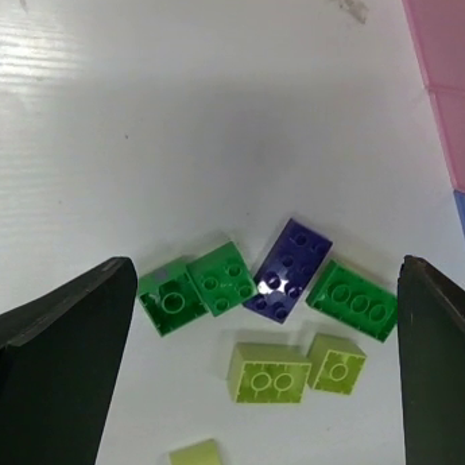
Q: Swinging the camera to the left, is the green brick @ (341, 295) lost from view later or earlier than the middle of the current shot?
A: earlier
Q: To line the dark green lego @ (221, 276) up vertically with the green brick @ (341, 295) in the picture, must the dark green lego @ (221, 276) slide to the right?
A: yes
